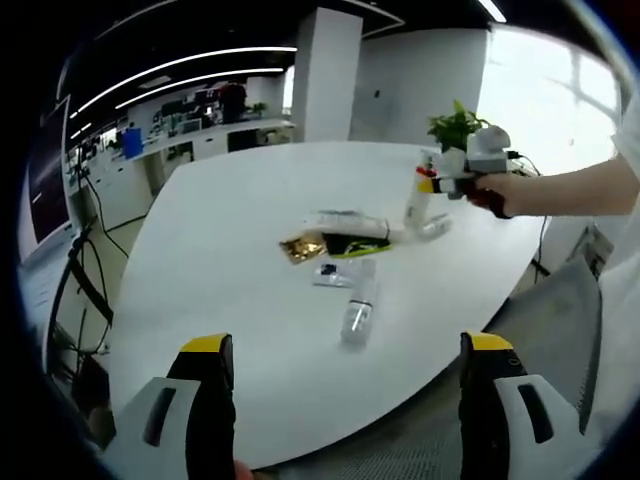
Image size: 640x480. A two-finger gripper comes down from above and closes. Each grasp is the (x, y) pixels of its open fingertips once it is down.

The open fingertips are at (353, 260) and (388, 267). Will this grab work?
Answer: No

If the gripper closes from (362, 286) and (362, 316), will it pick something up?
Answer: No

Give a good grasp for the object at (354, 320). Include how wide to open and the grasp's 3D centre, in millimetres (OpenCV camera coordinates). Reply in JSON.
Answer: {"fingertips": [[344, 296], [380, 304]], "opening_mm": 50, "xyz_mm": [29, 72, 271]}

